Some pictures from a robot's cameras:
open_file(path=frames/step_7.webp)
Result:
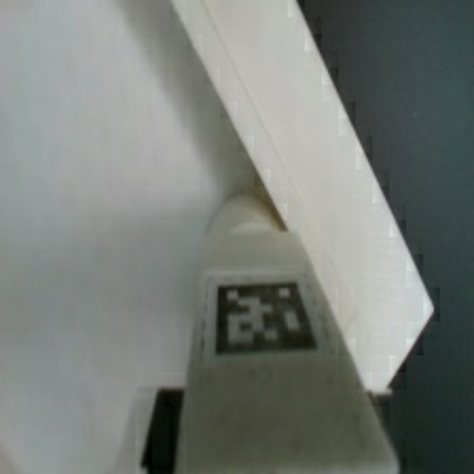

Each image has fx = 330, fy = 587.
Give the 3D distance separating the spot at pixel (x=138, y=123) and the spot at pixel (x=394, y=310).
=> About 9.9 cm
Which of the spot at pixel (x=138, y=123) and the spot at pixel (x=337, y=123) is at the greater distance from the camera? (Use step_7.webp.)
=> The spot at pixel (x=138, y=123)
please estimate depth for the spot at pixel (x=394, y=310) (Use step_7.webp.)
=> About 11.5 cm
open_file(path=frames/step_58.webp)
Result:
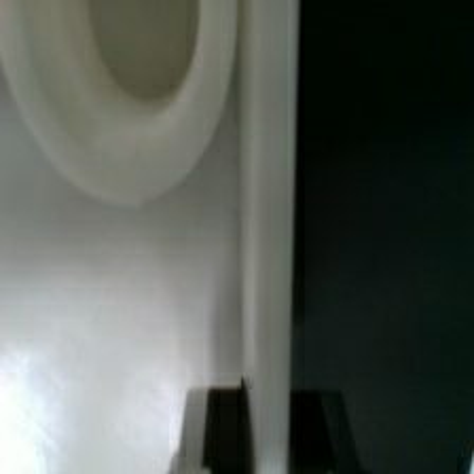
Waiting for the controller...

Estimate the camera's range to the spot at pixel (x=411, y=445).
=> About 12.5 cm
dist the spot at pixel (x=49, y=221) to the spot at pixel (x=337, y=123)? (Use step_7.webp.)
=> About 10.7 cm
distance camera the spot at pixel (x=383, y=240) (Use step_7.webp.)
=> About 11.1 cm
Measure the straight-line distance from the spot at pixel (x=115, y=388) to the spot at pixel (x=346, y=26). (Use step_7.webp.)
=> About 12.3 cm
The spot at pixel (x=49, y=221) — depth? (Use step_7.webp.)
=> About 12.8 cm
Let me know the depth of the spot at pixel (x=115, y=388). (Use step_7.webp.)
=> About 13.9 cm
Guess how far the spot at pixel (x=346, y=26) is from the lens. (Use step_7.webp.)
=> About 12.8 cm
